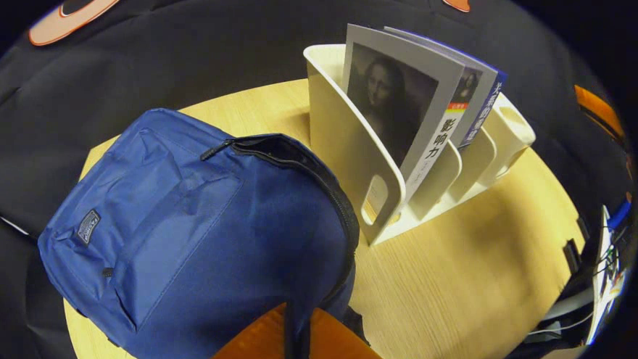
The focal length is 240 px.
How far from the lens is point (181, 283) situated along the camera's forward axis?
0.572ft

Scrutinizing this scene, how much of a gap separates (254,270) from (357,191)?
0.538 ft

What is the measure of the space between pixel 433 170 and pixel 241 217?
9.10 inches

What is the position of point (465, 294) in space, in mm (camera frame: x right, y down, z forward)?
(209, 162, 232)

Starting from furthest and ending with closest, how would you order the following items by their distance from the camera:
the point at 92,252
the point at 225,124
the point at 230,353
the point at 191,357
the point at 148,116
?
the point at 225,124 → the point at 148,116 → the point at 92,252 → the point at 191,357 → the point at 230,353

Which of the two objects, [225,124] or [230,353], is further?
[225,124]

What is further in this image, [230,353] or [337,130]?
[337,130]

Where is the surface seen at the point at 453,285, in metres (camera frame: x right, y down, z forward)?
(0.187, 0.148, 0.242)

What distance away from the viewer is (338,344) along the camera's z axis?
80 mm

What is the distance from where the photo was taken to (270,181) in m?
0.23

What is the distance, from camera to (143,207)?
215mm

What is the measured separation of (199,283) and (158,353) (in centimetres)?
10.2

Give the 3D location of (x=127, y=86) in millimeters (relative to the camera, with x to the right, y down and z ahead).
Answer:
(-399, -260, 343)

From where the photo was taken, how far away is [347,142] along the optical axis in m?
0.26

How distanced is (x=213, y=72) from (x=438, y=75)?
472 millimetres

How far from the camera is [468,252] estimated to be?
0.896ft

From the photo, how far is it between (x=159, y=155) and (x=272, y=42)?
1.252ft

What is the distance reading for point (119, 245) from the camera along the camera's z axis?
0.602 ft

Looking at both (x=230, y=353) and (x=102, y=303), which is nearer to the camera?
(x=230, y=353)

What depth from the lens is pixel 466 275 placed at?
25.1 centimetres

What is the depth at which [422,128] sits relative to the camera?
20.1 cm

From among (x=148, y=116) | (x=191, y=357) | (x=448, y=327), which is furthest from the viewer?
(x=148, y=116)

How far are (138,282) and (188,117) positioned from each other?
25.7 centimetres
